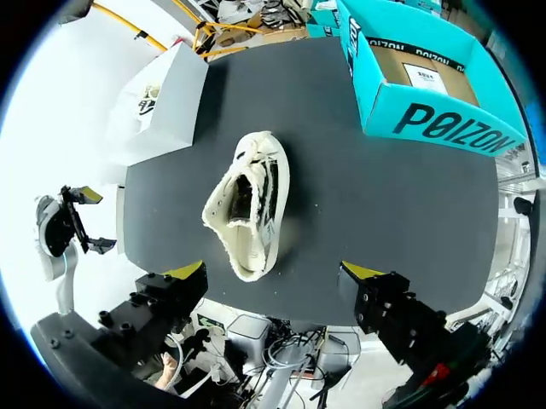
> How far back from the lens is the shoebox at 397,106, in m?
0.168 m
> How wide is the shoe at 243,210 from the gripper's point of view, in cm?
12.5 cm
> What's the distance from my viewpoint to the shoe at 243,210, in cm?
27.8 cm
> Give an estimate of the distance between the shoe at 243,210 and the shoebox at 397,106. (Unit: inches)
10.8 in
